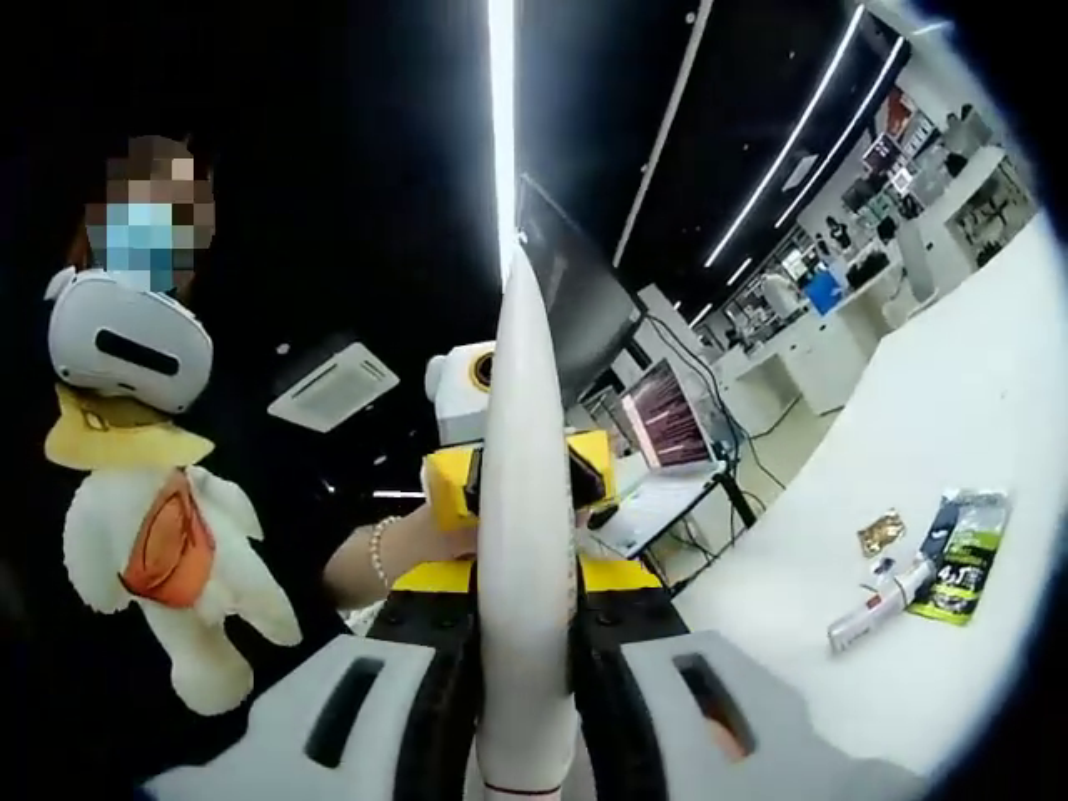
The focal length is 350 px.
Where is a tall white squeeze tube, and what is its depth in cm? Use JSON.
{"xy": [513, 596], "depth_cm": 7.3}
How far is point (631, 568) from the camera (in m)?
0.088
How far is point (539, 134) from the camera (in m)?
1.906
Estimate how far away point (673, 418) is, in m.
0.703
